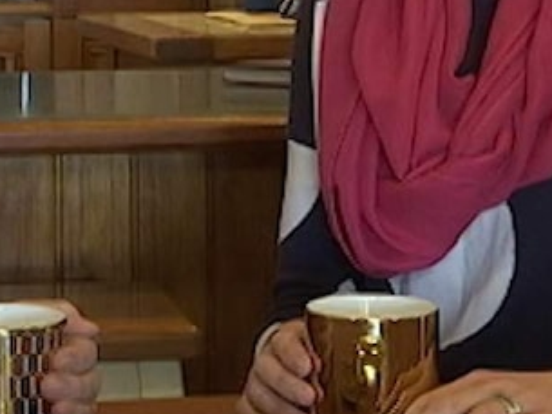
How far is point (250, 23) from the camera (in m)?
4.289
